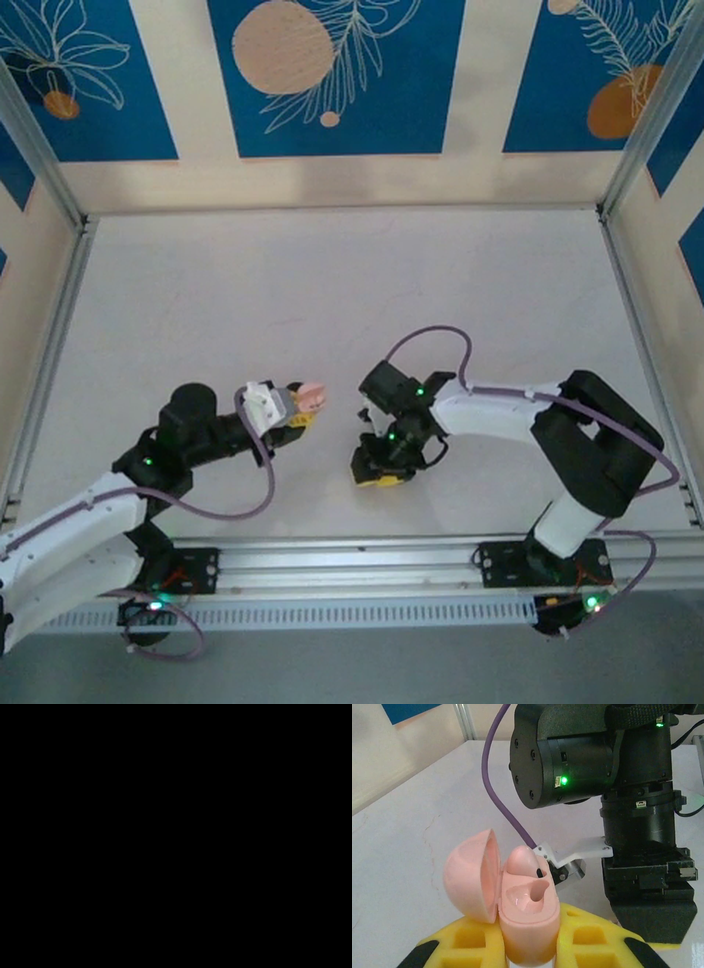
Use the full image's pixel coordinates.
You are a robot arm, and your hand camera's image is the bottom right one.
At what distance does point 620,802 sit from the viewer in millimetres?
171

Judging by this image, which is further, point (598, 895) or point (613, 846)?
point (598, 895)

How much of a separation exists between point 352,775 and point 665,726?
0.64 metres

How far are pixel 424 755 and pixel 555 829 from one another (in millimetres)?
548

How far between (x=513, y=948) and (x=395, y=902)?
308 mm

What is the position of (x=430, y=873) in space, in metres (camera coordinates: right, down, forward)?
(-0.152, 0.059, 0.337)

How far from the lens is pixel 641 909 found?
16.8 cm

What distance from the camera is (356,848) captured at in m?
0.41

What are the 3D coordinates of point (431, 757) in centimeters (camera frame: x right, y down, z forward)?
(-31.9, -25.8, 71.1)

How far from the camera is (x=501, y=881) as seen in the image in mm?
81

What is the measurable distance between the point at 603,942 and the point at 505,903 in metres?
0.03

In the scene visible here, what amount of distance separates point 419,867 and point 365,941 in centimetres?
11.9

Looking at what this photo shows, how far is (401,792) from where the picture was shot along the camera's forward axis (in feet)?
1.83

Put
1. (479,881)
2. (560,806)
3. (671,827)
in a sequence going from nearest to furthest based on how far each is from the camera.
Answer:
(479,881) < (671,827) < (560,806)

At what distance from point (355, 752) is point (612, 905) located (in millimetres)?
648

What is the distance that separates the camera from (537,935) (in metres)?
0.06

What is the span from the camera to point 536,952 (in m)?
0.07

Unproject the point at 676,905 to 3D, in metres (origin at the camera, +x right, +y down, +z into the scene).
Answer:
(0.112, 0.052, 0.161)

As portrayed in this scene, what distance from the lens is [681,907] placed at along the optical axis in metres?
0.16

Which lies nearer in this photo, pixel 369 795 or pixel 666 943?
pixel 666 943

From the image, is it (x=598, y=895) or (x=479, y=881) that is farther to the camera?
(x=598, y=895)

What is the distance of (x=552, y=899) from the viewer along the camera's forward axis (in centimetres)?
7.2

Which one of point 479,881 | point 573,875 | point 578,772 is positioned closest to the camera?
point 479,881
